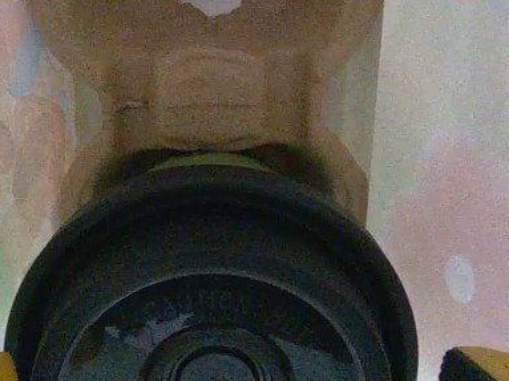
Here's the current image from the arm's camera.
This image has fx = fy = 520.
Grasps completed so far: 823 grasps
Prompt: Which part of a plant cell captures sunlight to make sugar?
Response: The chloroplast

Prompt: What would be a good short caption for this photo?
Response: A black cup lid seen up close beside brown cardboard.

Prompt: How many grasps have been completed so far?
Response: So far, 823 grasps have been completed.

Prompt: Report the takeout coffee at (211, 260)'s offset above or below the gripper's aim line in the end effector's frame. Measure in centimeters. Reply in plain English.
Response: In the gripper frame, the vertical correction needed to align with the takeout coffee at (211, 260) is 2.3 cm up.

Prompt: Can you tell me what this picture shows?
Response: It is a grainy close-up from above of a round black lid with raised lettering, next to a brown cardboard-like piece on a pale surface with soft coloured patches.

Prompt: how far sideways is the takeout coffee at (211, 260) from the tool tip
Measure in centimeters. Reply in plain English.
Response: I need to move sideways to line up with the takeout coffee at (211, 260), and the move is 0.3 cm left.

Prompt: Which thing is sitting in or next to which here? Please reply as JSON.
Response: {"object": "cup with a black lid", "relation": "in or against", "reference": "brown cardboard-like holder"}

